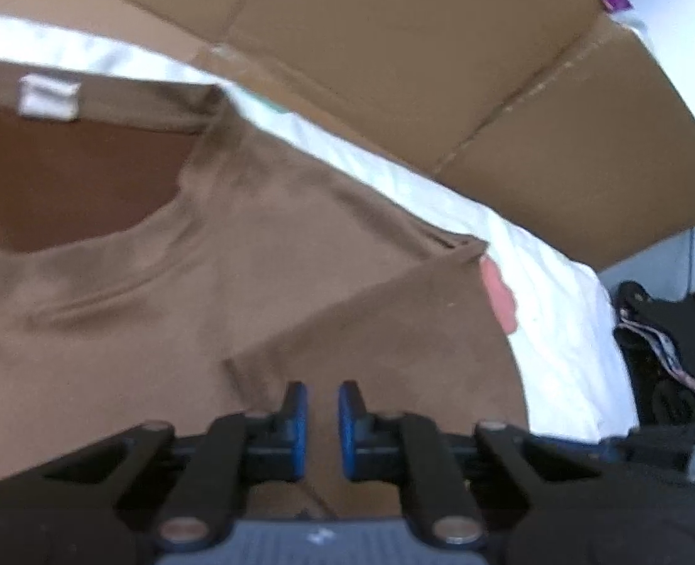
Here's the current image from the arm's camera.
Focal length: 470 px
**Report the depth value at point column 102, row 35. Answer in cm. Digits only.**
25.0

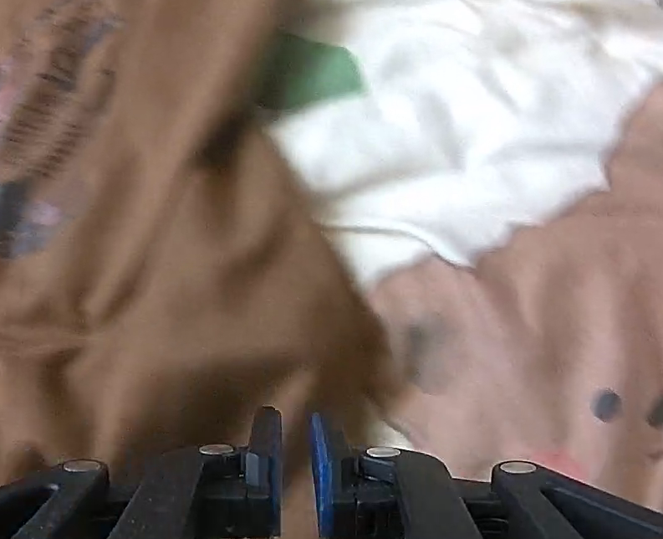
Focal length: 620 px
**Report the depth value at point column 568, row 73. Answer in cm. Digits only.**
25.5

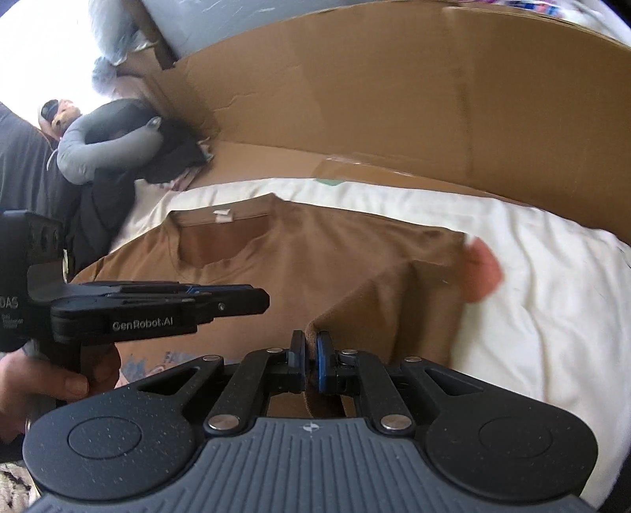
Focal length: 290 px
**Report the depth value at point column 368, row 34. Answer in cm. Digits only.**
21.9

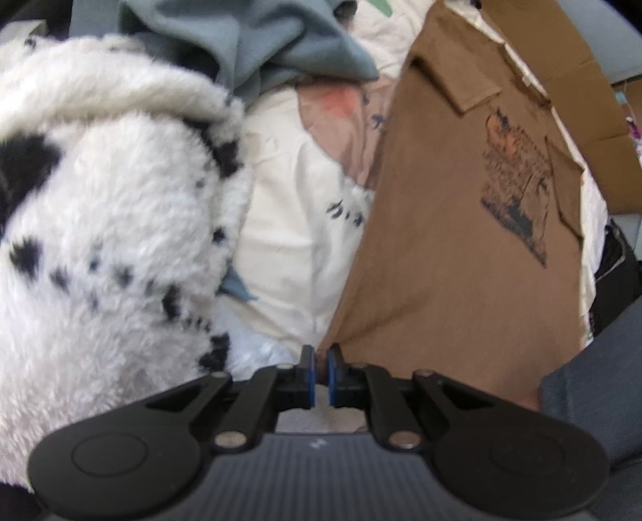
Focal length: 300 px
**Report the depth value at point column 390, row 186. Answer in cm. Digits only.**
26.9

